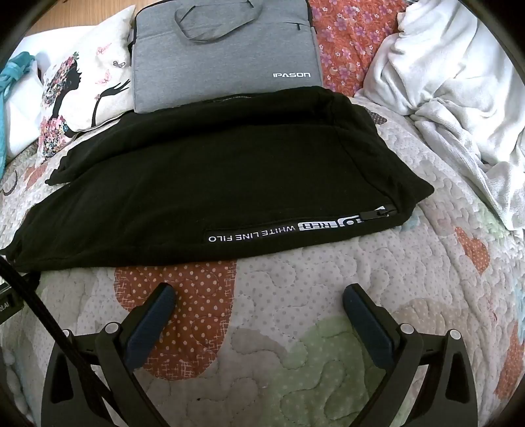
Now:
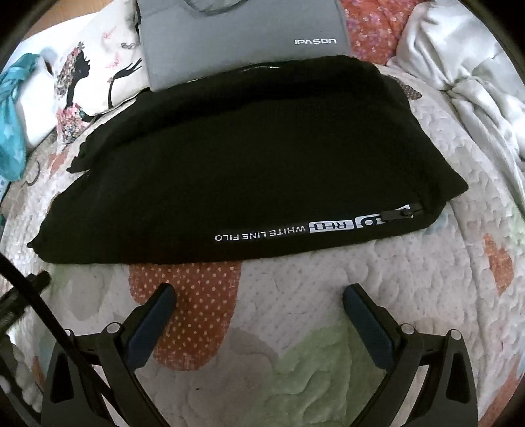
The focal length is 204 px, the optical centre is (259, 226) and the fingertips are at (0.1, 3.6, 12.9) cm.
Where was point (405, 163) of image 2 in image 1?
[375, 173]
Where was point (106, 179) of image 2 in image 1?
[88, 189]
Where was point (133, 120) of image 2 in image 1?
[118, 137]
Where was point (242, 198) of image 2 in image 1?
[233, 204]
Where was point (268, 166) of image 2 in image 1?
[254, 177]
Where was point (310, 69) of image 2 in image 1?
[288, 99]
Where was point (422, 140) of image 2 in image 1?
[389, 155]
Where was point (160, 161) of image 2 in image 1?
[146, 173]
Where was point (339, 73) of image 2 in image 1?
[313, 102]
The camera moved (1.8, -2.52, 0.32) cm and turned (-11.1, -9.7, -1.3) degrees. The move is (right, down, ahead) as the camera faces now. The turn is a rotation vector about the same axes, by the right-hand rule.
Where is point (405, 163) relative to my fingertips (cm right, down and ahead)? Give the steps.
Match in image 1: (375, 173)
Lens distortion: too large to triangulate
Depth by eye ≈ 13.5 cm
Right of the camera ≈ 12.5 cm
Down from the camera ≈ -5.4 cm
From the fingertips = (right, down, depth) − fingertips = (12.5, -5.4, 13.5) − (0.1, 3.6, 12.9) = (12.4, -9.0, 0.6) cm
Between the fingers? no
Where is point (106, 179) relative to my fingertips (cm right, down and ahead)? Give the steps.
Match in image 1: (88, 189)
Lens distortion: too large to triangulate
Depth by eye ≈ 17.6 cm
Right of the camera ≈ -17.3 cm
Down from the camera ≈ -5.3 cm
From the fingertips = (right, down, depth) − fingertips = (-17.3, -5.3, 17.6) − (0.1, 3.6, 12.9) = (-17.4, -8.9, 4.7) cm
Between the fingers? no
